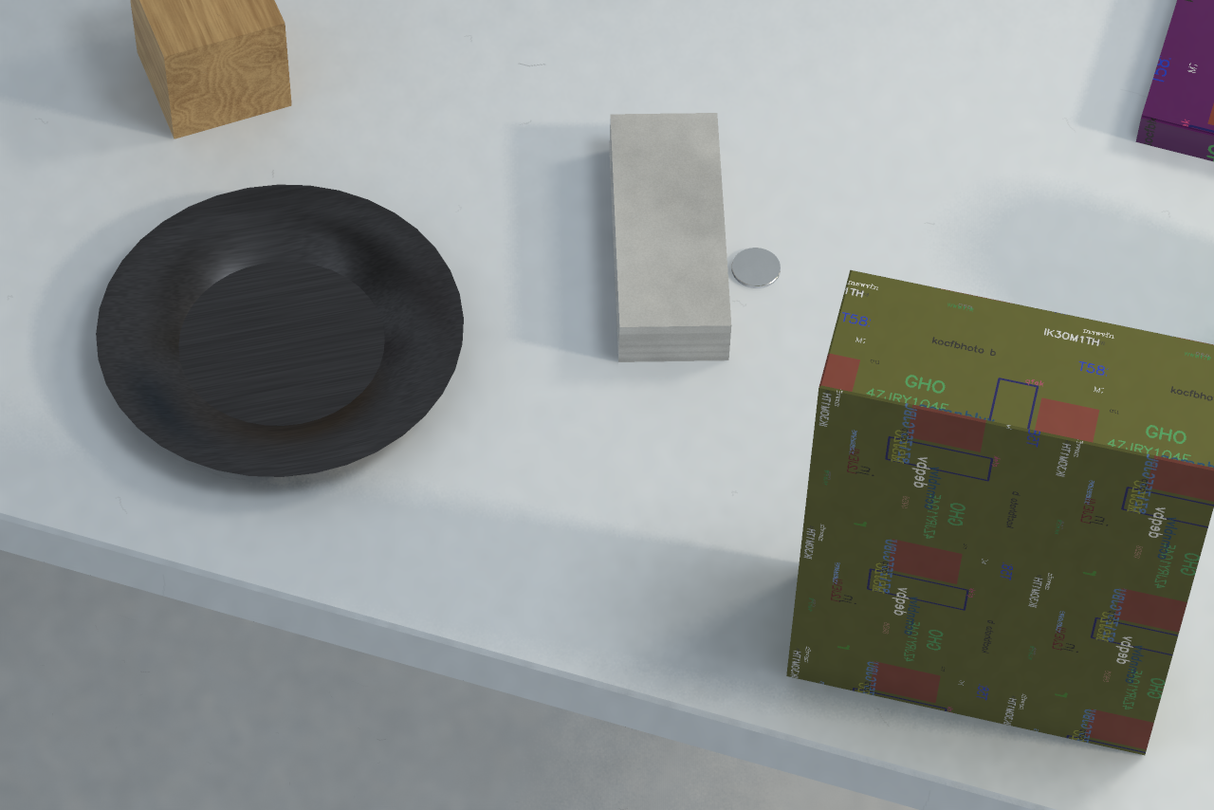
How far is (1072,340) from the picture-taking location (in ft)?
4.496

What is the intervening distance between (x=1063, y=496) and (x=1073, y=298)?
0.292 m

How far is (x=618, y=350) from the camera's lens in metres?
1.616

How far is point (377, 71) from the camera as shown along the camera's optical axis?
5.652 ft

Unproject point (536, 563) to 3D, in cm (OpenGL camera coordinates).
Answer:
(-3.1, -6.9, -155.8)

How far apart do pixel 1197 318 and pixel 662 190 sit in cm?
25.4

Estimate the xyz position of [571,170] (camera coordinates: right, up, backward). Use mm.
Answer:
(-17, 111, -1689)

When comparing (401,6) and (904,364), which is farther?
(401,6)

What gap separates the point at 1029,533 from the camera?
1.398 m

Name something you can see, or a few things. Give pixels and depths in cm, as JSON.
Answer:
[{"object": "coin", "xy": [756, 267], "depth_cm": 165.4}, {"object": "block", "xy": [669, 238], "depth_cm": 163.2}]

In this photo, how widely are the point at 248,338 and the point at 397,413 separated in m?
0.085

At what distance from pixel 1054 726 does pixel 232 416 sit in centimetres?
39.1

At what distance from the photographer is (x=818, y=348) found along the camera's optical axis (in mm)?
1630

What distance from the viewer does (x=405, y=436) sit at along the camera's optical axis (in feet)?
5.238

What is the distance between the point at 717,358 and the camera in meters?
1.623

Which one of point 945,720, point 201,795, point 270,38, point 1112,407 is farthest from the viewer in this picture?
point 201,795

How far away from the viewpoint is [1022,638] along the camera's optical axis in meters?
1.458

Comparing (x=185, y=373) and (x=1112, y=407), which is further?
(x=185, y=373)
